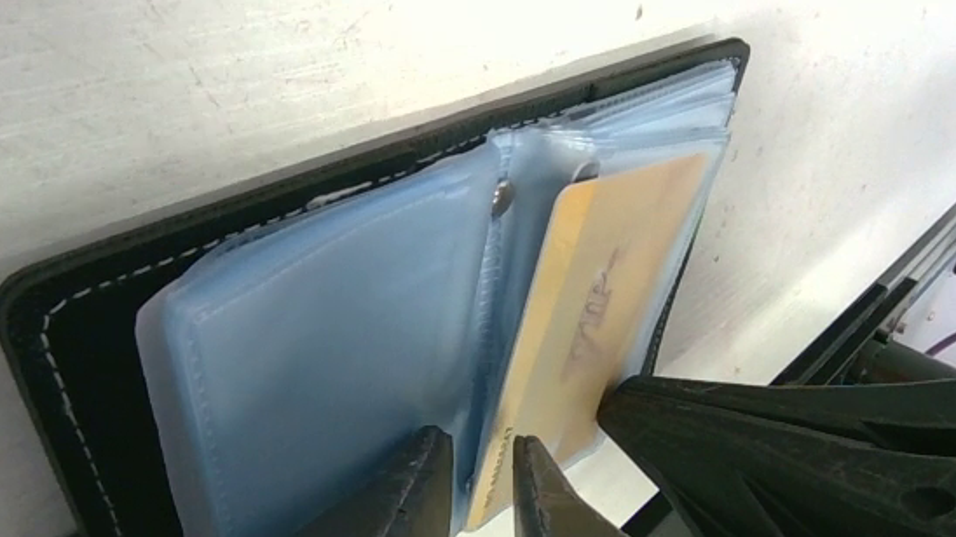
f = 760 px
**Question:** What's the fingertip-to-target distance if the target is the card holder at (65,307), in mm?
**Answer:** 83

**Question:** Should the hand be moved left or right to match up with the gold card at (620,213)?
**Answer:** right

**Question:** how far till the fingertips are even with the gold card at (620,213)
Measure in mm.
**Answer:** 36

